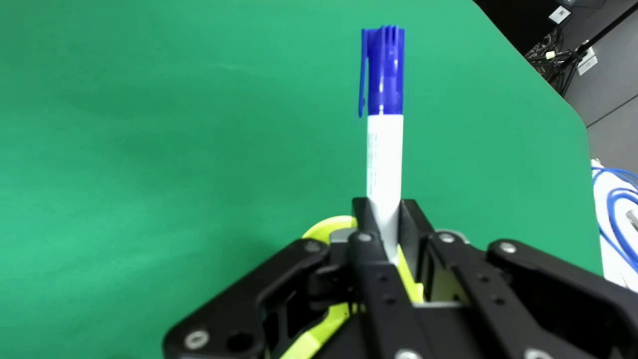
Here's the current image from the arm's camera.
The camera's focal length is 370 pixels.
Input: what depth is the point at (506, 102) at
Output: Roughly 59.0cm from the viewpoint.
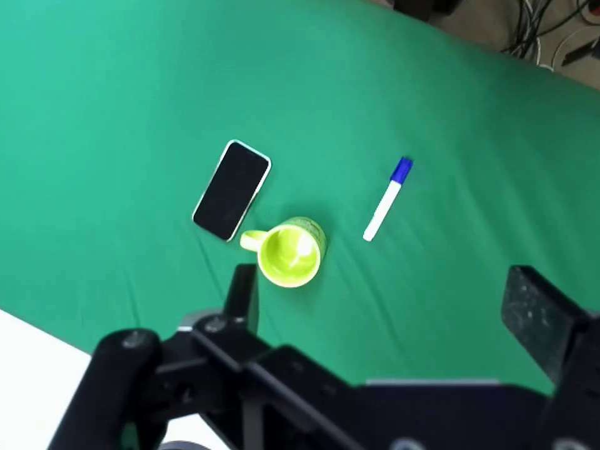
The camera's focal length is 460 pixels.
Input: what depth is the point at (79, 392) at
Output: Roughly 9.1cm from the viewpoint.
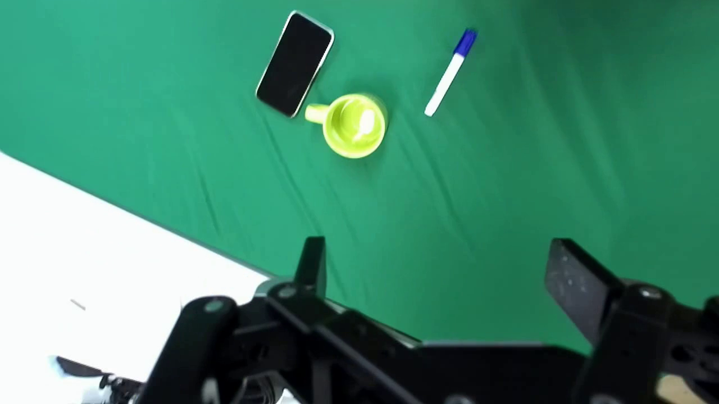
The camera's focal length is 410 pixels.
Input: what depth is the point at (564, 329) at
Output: Roughly 72.9cm from the viewpoint.
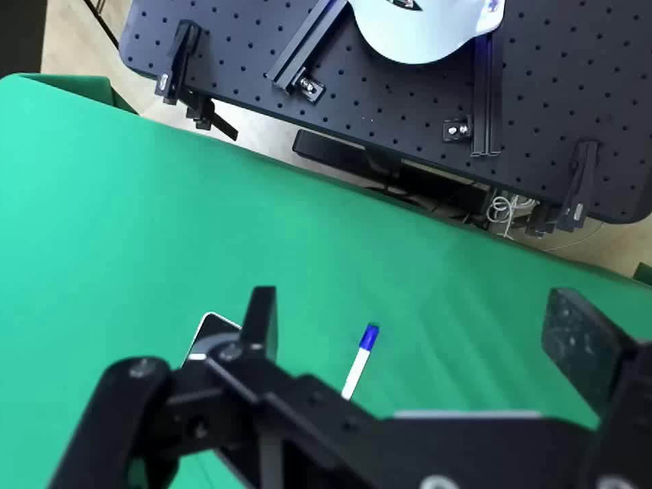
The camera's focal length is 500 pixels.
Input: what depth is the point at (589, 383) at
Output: Roughly 13.4cm from the viewpoint.
